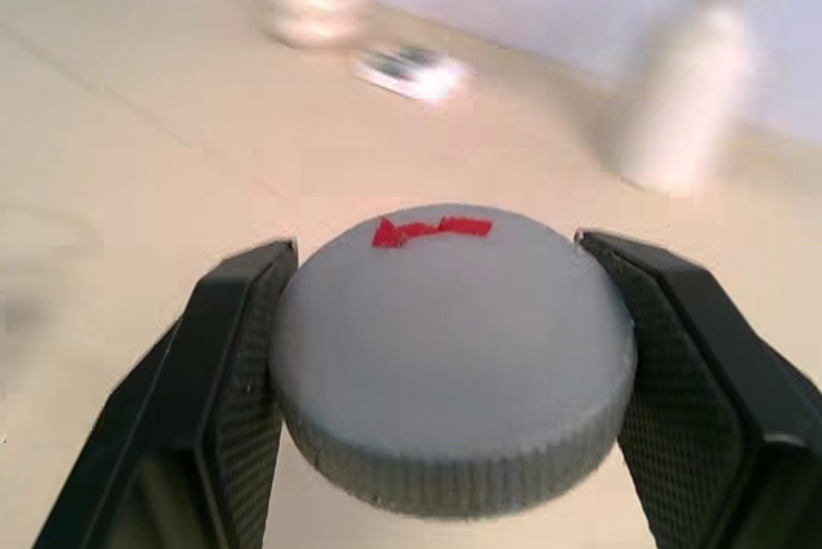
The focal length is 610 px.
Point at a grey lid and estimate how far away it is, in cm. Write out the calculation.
Pixel: (455, 352)
Edge pixels: (276, 334), (631, 390)
Size in pixels = √((631 − 276)² + (390 − 334)²) = 359 px
Physical size ≈ 4.5 cm
Depth = focal length × physical size / size in pixels = 610 × 4.5 / 359 = 7.6 cm
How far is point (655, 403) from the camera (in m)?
0.07
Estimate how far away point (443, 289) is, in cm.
8.0
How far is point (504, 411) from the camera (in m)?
0.07
